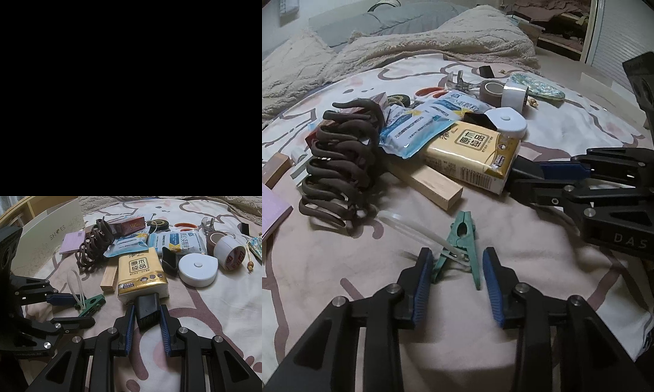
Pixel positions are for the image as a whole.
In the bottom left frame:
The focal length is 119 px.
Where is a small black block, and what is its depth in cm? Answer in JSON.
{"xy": [147, 309], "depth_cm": 10.5}
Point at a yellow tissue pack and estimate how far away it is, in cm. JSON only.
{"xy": [140, 272], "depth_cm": 12.7}
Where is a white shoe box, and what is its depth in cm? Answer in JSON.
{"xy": [50, 236], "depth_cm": 23.7}
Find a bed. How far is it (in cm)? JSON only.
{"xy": [233, 299], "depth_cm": 10.9}
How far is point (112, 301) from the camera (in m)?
0.136
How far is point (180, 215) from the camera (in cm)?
30.1
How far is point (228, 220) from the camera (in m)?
0.259
